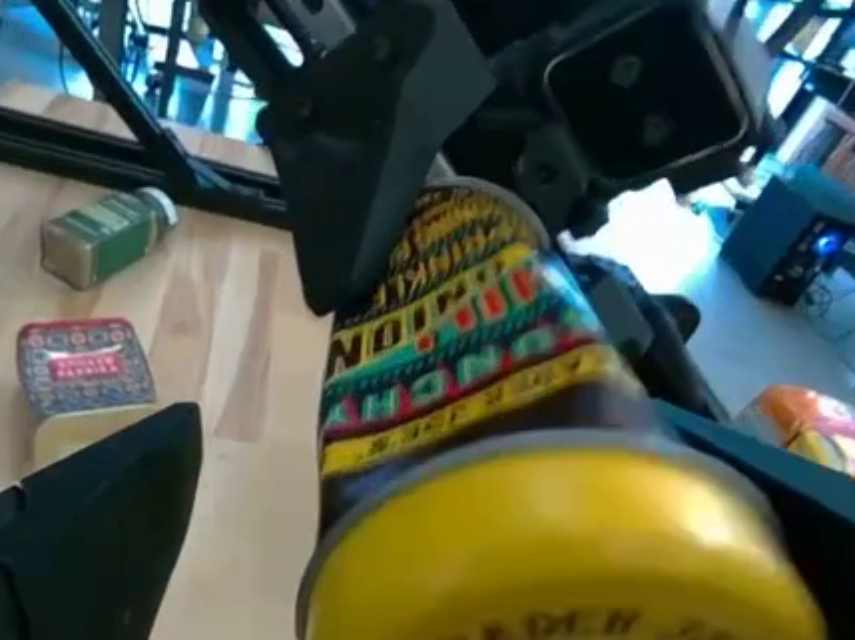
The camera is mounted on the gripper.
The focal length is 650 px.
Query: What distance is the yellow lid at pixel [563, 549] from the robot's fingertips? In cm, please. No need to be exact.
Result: It's 6 centimetres.
